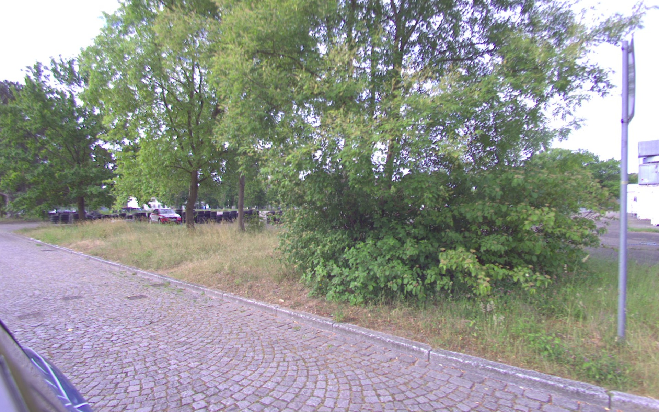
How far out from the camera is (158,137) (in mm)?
11155

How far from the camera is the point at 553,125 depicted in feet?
17.2

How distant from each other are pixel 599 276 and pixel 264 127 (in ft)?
17.5

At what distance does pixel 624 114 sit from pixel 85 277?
33.0 ft

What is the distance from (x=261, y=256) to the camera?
27.4 feet

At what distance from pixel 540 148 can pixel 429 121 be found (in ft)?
7.71

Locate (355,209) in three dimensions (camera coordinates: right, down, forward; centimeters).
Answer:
(54, 8, 599)

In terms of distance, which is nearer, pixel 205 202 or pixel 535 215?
pixel 535 215

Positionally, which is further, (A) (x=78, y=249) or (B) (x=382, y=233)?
(A) (x=78, y=249)

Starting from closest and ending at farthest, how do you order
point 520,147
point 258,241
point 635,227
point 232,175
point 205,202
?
point 635,227, point 520,147, point 258,241, point 232,175, point 205,202

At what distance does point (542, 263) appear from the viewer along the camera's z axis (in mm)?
5320

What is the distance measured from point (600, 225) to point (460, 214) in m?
2.12

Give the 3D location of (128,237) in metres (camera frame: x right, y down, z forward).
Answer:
(-8.51, 1.37, 14.86)

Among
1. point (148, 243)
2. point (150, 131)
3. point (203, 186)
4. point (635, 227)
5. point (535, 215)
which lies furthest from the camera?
point (203, 186)

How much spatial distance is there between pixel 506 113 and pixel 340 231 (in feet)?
10.6

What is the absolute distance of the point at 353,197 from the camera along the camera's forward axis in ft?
19.2

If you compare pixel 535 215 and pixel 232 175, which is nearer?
pixel 535 215

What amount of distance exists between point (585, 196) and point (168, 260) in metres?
9.02

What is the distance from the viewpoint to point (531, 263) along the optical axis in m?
4.92

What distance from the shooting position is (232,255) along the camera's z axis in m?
9.12

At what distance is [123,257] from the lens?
1033 centimetres

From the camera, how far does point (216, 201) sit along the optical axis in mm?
20525

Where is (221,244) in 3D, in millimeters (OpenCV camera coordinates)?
(-3256, 1211, 10792)
